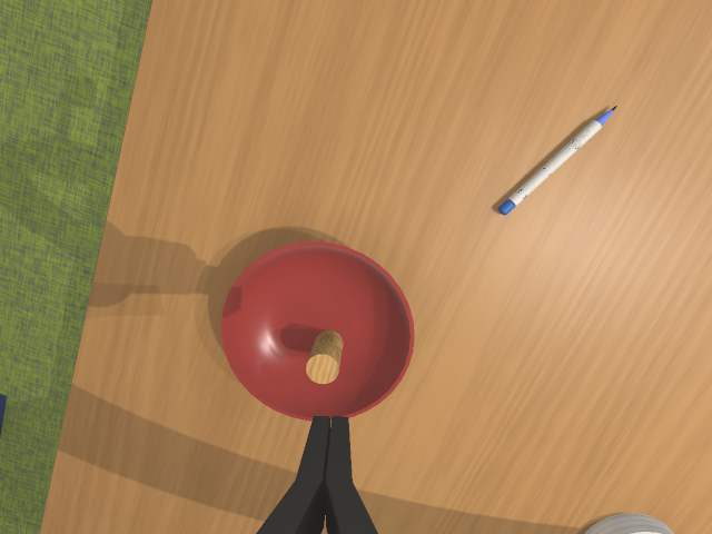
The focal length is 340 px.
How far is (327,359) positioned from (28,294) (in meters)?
1.267

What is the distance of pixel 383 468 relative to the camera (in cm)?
31.0

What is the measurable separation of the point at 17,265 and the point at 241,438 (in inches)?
45.92

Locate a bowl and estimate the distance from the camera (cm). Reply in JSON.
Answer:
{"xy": [309, 306], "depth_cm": 27.2}

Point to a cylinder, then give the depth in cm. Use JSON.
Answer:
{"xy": [325, 357], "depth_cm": 23.7}

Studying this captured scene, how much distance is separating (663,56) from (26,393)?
65.59 inches

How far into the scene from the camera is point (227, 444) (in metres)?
0.310

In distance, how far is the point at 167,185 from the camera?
0.258 meters

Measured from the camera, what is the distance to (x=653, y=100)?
0.762ft

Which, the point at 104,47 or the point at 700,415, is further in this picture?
the point at 104,47

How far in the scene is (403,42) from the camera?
23.0 centimetres

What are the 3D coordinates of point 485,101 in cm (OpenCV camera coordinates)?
(9.0, -11.4, 23.6)

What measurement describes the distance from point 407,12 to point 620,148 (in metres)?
0.174

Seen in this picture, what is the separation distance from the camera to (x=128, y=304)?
28.2cm

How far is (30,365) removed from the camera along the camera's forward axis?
1099mm

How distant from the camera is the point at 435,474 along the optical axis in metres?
0.309

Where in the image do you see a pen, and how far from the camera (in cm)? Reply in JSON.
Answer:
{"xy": [554, 162], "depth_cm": 23.7}

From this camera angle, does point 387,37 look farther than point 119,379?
No

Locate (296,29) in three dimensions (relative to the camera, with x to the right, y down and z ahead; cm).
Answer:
(-4.0, -16.0, 23.0)

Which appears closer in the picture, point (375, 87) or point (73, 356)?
point (375, 87)
